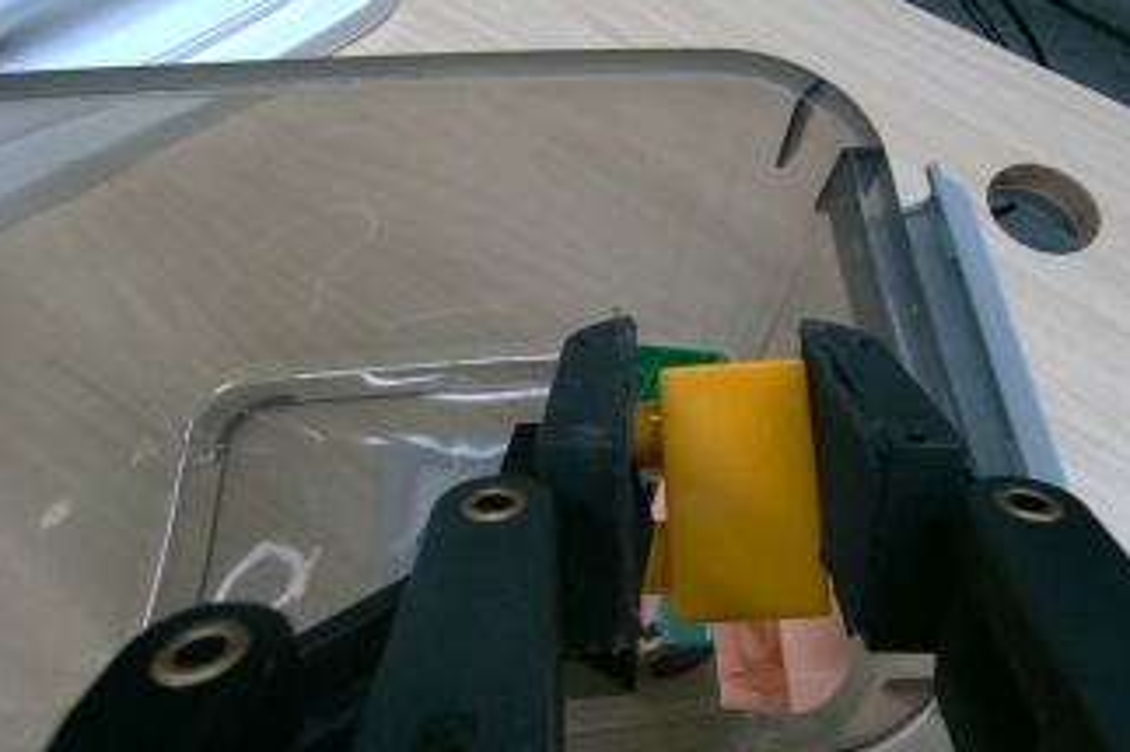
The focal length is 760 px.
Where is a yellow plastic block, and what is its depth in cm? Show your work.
Pixel: (732, 407)
Edge pixels: (733, 363), (751, 618)
Apparent size = √((751 - 733)² + (618 - 363)²) = 256 px
Actual size ≈ 3.1 cm
Distance = focal length × actual size / apparent size = 760 × 3.1 / 256 = 9.2 cm
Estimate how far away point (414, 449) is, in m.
0.269
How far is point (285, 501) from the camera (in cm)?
26.0
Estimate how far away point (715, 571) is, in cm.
9.2
